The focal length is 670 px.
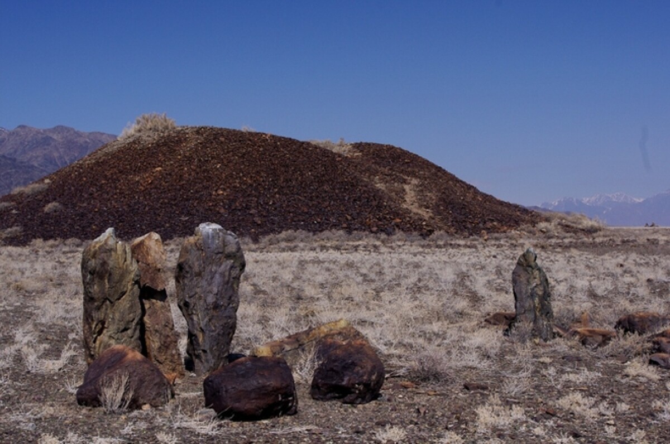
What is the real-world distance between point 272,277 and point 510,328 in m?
8.53

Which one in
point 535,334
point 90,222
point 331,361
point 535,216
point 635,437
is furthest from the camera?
point 535,216

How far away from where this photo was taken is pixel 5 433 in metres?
5.87

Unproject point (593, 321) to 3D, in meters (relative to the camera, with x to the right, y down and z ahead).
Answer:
(4.70, 1.80, 12.22)

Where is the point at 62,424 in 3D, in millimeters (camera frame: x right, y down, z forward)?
(-2481, 1850, 6121)

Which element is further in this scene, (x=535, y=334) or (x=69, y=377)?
(x=535, y=334)

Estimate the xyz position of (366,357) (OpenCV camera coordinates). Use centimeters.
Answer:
(33, 143, 705)

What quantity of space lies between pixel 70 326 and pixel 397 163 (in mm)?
32461

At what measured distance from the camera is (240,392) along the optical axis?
6309 millimetres

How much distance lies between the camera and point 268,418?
21.0ft

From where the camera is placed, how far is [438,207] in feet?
114

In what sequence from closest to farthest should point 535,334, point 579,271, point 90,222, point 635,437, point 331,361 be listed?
point 635,437, point 331,361, point 535,334, point 579,271, point 90,222

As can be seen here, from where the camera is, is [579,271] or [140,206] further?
[140,206]

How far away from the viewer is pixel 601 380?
7.92 metres

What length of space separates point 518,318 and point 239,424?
224 inches

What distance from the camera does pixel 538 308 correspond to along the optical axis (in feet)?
34.2

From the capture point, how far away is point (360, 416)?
21.3ft

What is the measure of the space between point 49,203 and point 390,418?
30082 millimetres

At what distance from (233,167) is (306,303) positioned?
70.1 feet

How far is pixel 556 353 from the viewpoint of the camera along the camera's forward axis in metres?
9.45

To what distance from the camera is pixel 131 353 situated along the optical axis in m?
6.91

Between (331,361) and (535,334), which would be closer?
(331,361)

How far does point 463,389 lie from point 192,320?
10.8ft
